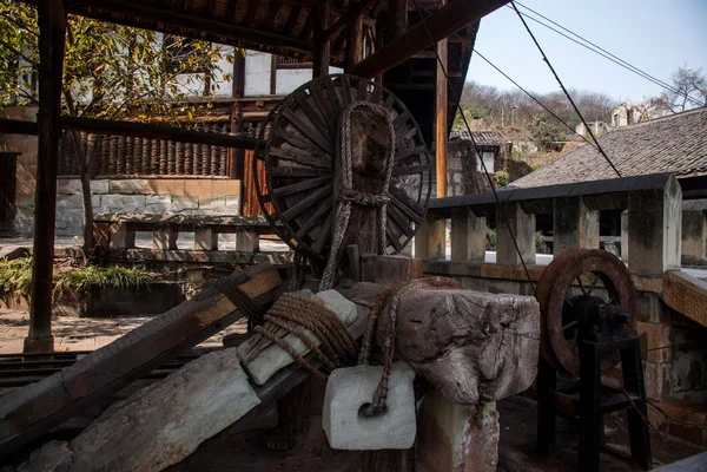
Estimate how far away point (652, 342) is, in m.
3.477
